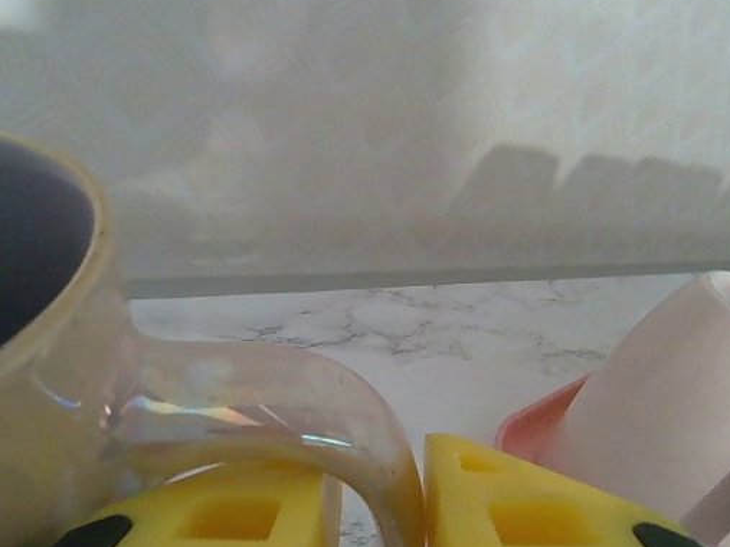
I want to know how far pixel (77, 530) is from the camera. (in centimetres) Depth: 6.1 centimetres.
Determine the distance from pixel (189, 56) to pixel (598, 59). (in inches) About 10.0 inches, straight-line.
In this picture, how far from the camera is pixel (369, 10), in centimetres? 27.3 centimetres or so.
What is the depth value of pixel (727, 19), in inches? It's about 15.4 inches away.
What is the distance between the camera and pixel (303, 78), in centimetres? I'd estimate 27.8 centimetres.
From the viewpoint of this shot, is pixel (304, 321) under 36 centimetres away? Yes.
